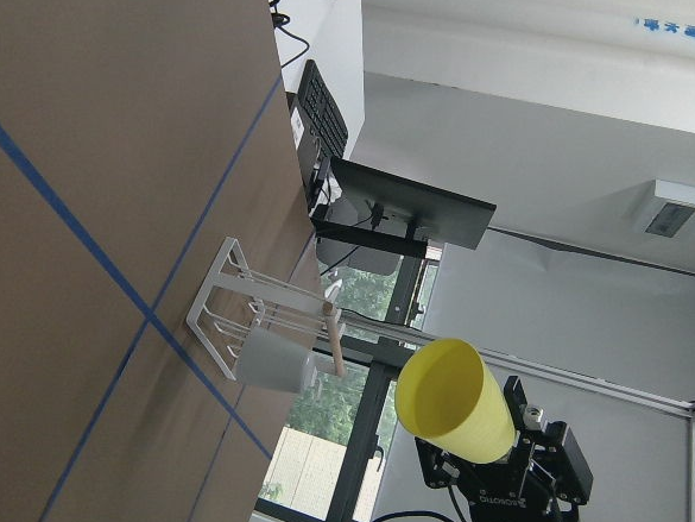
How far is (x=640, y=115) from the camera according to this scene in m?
2.187

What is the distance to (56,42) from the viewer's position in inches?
15.11

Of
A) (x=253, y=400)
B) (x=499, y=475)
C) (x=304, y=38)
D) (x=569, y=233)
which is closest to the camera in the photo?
(x=499, y=475)

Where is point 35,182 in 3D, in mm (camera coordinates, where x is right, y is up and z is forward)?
(-228, 57, 398)

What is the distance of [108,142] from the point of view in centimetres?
46.4

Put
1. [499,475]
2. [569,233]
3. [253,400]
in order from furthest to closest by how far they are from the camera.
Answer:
[569,233] → [253,400] → [499,475]

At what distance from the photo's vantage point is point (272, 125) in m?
0.806

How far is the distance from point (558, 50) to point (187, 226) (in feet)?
7.165

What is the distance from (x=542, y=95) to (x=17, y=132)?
2.227 m

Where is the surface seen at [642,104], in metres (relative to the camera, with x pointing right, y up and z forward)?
(1.171, 0.624, 2.206)

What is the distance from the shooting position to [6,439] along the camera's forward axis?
0.432 metres

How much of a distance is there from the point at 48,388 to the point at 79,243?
12.7 cm

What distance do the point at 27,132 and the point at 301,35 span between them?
82.5cm

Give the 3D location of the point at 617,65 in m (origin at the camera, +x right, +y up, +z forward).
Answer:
(1.110, 0.803, 2.281)

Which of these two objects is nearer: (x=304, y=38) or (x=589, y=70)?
(x=304, y=38)

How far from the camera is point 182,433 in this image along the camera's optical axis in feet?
2.490

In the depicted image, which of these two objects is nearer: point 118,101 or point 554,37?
point 118,101

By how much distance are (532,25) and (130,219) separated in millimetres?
2302

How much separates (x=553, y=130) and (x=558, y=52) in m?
0.324

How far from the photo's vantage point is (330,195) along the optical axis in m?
1.543

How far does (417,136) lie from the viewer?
8.620ft

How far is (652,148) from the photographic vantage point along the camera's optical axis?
89.13 inches

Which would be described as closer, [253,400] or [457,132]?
[253,400]
